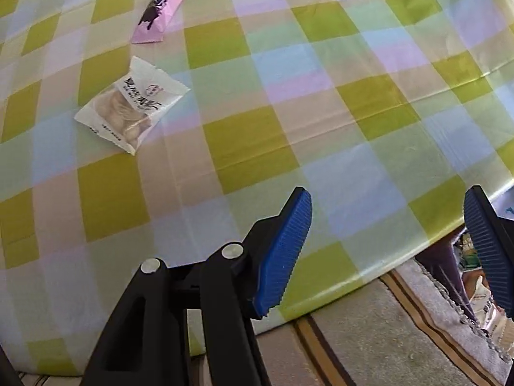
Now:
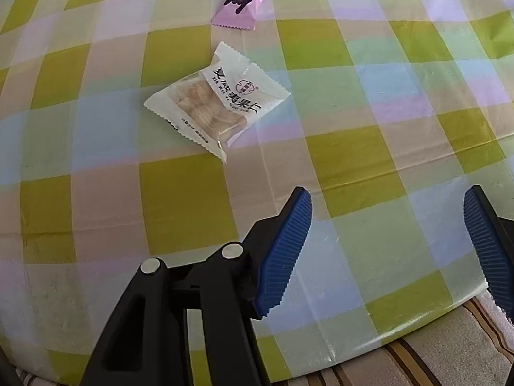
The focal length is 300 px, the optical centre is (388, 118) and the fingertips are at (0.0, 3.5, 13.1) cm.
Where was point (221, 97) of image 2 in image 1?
[130, 101]
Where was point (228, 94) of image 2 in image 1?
[136, 98]
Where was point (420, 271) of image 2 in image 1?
[318, 243]
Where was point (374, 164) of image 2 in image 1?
[267, 140]
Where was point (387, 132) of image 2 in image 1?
[280, 110]
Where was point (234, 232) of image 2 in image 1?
[145, 214]
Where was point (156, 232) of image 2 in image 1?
[91, 223]
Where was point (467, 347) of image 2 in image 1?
[376, 324]
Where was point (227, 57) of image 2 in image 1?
[138, 68]
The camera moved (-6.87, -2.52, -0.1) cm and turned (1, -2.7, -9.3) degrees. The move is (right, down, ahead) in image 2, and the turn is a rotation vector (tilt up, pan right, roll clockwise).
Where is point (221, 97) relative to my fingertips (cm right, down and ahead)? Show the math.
Match in image 1: (130, 101)
Lens distortion: too large to triangulate
Estimated depth ≈ 16.3 cm
Right of the camera ≈ -10.2 cm
Down from the camera ≈ -1.3 cm
From the fingertips = (right, down, depth) − fingertips = (-10.2, -1.3, 16.3) − (0.0, 3.5, 13.1) = (-10.2, -4.8, 3.2) cm
Is that point where the fingertips would close? no
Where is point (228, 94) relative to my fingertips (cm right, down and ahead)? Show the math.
Match in image 1: (136, 98)
Lens distortion: too large to triangulate
Estimated depth ≈ 16.7 cm
Right of the camera ≈ -10.0 cm
Down from the camera ≈ -1.5 cm
From the fingertips = (right, down, depth) − fingertips = (-10.0, -1.5, 16.7) − (0.0, 3.5, 13.1) = (-10.0, -5.0, 3.6) cm
Is that point where the fingertips would close? no
